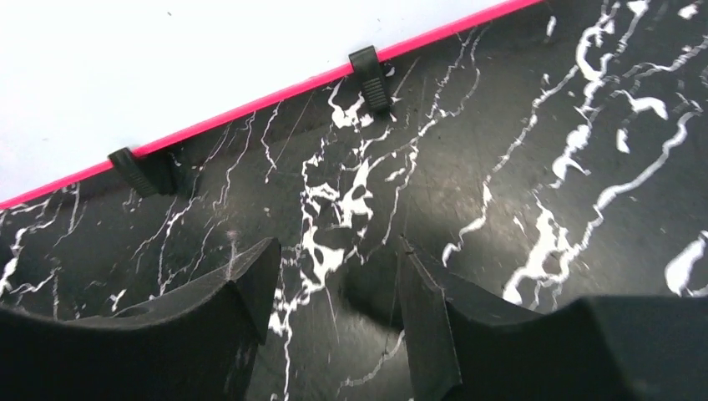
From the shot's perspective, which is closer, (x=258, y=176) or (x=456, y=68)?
(x=456, y=68)

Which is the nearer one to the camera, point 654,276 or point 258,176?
point 654,276

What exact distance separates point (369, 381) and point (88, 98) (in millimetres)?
211

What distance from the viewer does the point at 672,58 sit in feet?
0.563

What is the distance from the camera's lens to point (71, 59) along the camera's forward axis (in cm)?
17.0

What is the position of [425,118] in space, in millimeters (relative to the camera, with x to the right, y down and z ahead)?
(39, -47, 199)

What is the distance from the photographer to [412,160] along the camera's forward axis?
7.83 inches

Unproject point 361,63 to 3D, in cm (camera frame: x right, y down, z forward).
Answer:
(0.3, -6.8, 17.4)

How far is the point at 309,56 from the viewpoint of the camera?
0.583ft

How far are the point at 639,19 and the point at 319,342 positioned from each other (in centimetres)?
23.5

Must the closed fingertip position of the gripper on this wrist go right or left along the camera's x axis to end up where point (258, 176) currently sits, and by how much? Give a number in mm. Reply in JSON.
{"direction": "left", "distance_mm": 51}

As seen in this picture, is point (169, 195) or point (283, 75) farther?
point (169, 195)

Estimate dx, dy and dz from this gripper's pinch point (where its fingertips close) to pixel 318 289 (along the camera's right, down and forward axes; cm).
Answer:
(-1.3, 3.1, 5.8)

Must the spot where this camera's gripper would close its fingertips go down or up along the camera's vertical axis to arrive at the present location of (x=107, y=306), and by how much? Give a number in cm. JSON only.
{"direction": "down", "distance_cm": 5.2}

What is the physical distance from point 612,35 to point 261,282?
0.664 feet

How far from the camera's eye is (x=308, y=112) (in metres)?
0.216

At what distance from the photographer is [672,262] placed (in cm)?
16.6

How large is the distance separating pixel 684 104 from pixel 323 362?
0.733 ft

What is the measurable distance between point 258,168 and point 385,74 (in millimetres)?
94

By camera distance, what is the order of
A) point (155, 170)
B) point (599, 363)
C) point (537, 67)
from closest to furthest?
point (599, 363), point (537, 67), point (155, 170)

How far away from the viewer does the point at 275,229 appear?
0.217 meters

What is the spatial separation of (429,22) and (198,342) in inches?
6.41

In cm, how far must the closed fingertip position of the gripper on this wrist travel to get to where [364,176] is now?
6.6

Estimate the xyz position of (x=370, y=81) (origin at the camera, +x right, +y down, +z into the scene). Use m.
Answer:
(0.008, -0.061, 0.180)

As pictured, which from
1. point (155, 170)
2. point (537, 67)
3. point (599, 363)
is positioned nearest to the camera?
point (599, 363)

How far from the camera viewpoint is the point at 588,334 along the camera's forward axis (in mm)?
35

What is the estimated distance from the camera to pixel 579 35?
0.598 ft
